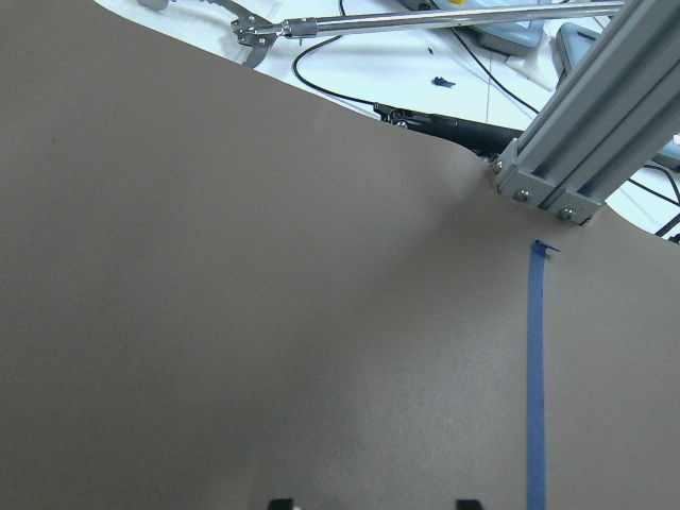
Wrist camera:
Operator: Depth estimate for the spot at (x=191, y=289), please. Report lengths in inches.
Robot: 9.1 in.
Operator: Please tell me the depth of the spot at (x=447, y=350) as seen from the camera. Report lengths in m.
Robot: 0.254 m.
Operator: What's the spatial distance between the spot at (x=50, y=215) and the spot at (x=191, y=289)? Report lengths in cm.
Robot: 7.5 cm.
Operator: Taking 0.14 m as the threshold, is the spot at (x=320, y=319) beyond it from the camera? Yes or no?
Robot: Yes.
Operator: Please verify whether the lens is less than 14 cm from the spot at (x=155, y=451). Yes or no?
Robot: No.
